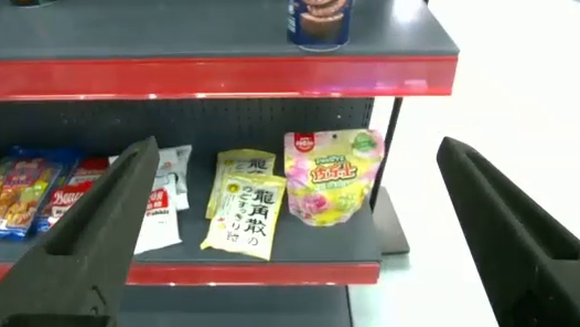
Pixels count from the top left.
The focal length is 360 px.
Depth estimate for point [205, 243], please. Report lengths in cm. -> About 68cm.
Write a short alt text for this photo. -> A robot gripper faces a gray shelf with red edges that holds colorful snack bags.
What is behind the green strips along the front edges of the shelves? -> The strips are red, with dark gray shelf surfaces behind them.
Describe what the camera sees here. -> Two dark gripper fingers reach toward a store-style shelf with red front edges. Several snack and candy bags in yellow, pink, white, red and blue lie on the middle shelf, and part of a dark blue can shows on the shelf above. The area to the right of the shelf is bright and washed out.
